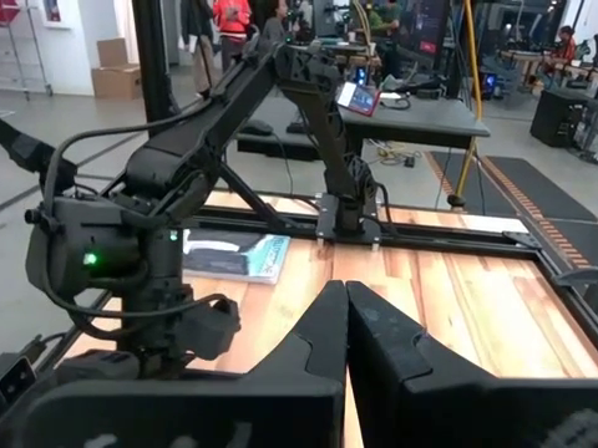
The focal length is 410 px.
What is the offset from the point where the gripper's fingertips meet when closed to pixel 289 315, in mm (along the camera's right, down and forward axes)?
(-27, 118, 497)

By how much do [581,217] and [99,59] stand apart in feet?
18.806

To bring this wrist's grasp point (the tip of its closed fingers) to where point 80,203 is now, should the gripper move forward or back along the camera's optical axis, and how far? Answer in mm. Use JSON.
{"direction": "forward", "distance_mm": 213}

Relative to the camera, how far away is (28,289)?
200.2cm

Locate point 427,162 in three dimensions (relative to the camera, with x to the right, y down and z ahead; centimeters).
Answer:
(119.9, -57.1, 370.1)

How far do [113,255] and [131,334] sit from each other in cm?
7.7

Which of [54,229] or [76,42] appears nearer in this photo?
[54,229]

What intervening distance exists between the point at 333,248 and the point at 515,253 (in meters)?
0.359

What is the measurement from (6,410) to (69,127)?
4503mm

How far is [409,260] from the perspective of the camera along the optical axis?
2.479 ft

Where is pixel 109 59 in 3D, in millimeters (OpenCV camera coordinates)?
(-2552, -2222, 5473)

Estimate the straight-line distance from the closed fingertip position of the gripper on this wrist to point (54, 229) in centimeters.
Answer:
27.8

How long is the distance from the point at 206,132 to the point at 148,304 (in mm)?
169

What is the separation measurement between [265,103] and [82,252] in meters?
1.307

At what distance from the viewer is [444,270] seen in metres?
0.731

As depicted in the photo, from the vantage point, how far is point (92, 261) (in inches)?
12.78

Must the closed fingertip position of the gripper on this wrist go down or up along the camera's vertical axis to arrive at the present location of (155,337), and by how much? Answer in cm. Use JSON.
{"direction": "down", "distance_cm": 8.4}

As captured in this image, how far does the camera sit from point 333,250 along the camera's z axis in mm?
774

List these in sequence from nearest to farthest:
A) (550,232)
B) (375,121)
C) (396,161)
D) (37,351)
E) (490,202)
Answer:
1. (37,351)
2. (375,121)
3. (550,232)
4. (490,202)
5. (396,161)

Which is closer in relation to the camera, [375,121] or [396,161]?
[375,121]

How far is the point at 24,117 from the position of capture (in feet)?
14.527

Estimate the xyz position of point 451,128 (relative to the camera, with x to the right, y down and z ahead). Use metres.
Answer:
(0.426, -0.265, 1.108)

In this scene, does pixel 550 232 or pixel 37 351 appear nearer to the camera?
pixel 37 351

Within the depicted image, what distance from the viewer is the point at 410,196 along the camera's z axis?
3072 millimetres

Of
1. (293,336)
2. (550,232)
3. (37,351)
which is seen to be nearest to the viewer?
(293,336)

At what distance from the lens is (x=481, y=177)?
11.491 ft

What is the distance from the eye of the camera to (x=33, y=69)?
5.175m
